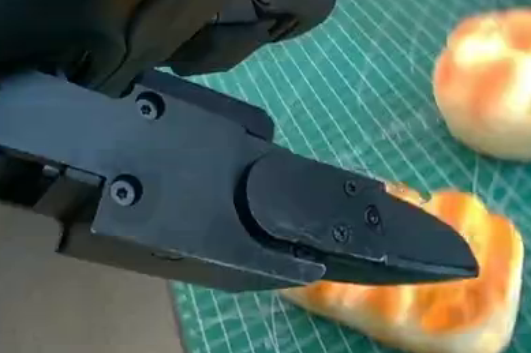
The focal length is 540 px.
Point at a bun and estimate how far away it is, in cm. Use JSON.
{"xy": [526, 81], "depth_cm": 23.8}
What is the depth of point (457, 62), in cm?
25.9
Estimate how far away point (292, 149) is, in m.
0.310
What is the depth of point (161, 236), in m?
0.074
